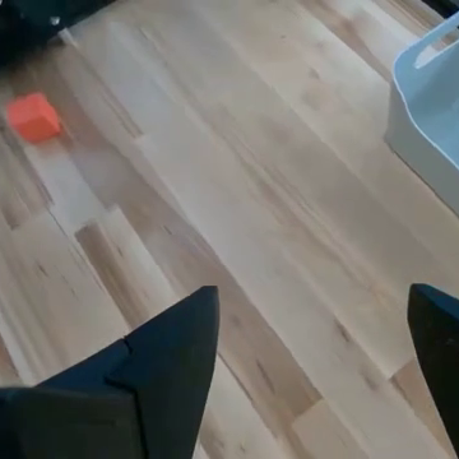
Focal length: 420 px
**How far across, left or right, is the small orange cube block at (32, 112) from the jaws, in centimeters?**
23.1 cm left.

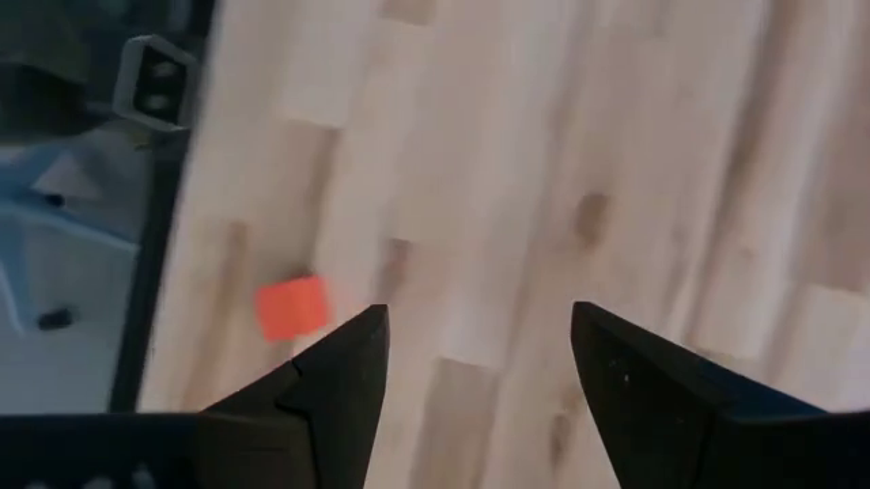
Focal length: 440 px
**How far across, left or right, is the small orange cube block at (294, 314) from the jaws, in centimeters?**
9.3 cm left.

